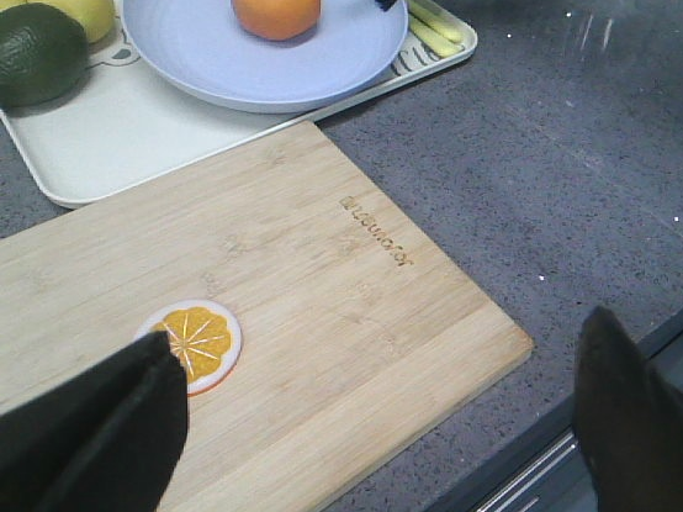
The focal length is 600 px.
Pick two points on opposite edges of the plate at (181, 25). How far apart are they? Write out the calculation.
Real span ≈ 20.9 cm
Edge pixels: (134, 46), (400, 46)
Span in the image = 400 - 134 = 266 px
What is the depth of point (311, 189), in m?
0.406
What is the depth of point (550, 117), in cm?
49.6
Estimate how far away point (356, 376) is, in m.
0.318
